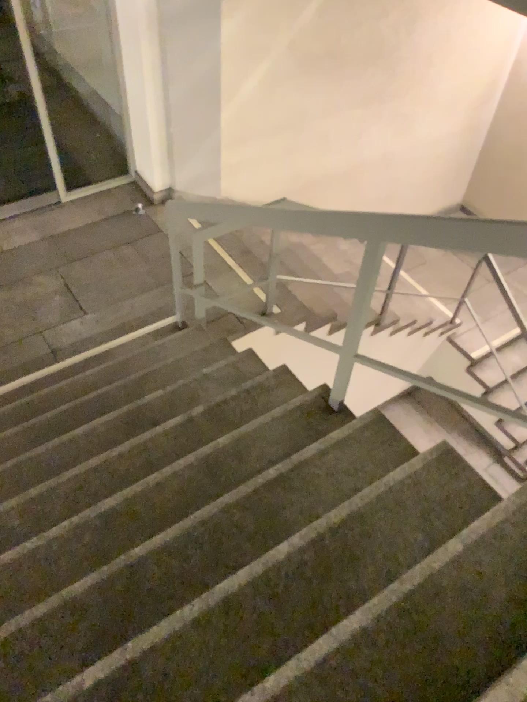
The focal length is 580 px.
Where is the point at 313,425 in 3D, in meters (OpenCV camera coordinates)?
(0.20, 0.32, 2.29)

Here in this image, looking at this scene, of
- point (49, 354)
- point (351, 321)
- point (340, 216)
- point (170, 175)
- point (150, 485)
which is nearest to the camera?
point (340, 216)

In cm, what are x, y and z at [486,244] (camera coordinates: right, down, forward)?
(53, -23, 136)

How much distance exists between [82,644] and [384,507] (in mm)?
937

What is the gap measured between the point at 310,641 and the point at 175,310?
2.32 metres

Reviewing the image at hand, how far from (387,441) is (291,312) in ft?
7.98

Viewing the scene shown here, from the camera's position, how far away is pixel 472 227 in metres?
1.41

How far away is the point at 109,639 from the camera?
5.17 ft

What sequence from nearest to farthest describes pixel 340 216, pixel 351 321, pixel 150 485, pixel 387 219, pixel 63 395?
pixel 387 219 < pixel 340 216 < pixel 351 321 < pixel 150 485 < pixel 63 395

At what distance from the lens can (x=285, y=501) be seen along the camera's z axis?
6.24 feet

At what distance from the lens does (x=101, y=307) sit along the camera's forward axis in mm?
4016

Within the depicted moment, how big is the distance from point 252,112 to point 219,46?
68 centimetres

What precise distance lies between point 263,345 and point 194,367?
99cm

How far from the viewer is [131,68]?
13.2ft

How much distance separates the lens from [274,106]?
4906 mm

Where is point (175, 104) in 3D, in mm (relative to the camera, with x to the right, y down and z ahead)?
(-642, -1776, 4262)

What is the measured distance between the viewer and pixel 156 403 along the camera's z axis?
2738 millimetres

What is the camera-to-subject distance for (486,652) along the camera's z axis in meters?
1.33

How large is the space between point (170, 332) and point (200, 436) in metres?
1.47

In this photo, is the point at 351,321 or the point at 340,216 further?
the point at 351,321

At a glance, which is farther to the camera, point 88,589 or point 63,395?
point 63,395

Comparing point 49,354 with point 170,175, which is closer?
point 49,354

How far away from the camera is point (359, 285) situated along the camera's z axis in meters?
1.87
